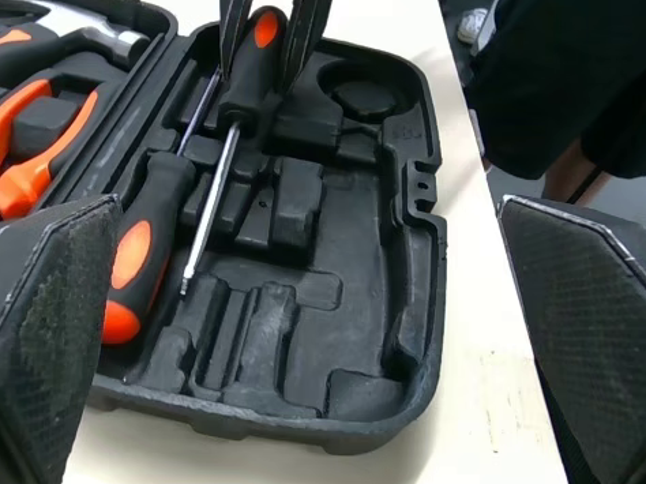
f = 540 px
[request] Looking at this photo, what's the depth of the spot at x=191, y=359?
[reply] 18.2 centimeters
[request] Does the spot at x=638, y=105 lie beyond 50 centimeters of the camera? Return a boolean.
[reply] true
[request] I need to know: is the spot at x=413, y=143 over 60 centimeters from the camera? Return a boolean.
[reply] false
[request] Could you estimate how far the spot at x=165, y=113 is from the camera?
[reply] 25.8 centimeters
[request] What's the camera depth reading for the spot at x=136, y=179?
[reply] 22.6 centimeters
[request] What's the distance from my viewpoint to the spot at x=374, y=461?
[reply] 19.4 centimeters
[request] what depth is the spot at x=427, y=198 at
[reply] 24.3 centimeters
